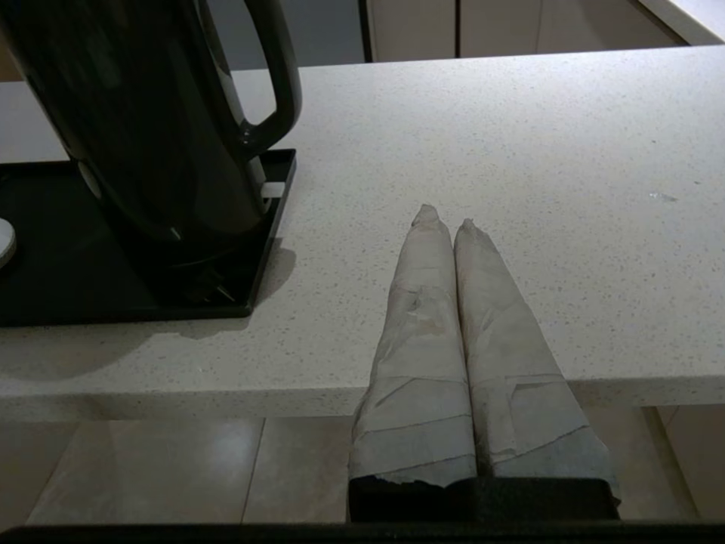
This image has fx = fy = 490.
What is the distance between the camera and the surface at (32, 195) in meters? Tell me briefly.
Approximately 0.561 metres.
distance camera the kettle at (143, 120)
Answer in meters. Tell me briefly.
Depth: 0.342 metres.
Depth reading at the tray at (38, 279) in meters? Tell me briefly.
It's roughly 0.455 metres from the lens.
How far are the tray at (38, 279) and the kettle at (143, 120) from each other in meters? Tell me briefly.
About 0.208 metres.
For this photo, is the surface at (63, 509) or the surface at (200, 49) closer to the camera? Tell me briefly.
The surface at (200, 49) is closer.
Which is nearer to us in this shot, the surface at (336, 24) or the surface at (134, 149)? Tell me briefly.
The surface at (134, 149) is nearer the lens.
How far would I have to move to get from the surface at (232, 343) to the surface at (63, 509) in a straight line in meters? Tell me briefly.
I'd say 1.108 metres.
